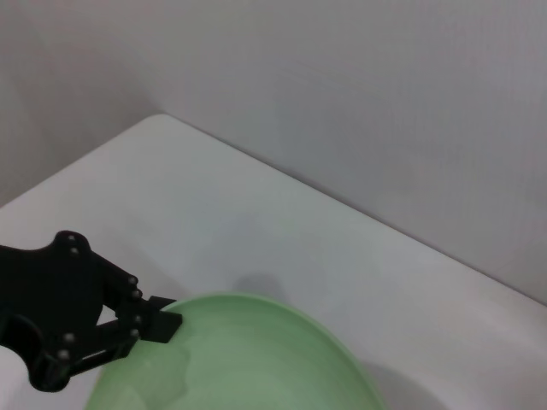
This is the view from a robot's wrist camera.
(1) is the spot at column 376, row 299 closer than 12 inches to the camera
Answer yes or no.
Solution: No
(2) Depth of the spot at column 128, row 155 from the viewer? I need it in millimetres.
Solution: 640 millimetres
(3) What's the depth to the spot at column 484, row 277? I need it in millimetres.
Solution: 438 millimetres
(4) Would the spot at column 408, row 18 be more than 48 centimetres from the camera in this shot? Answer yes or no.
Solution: No
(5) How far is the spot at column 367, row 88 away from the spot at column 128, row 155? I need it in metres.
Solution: 0.346 metres
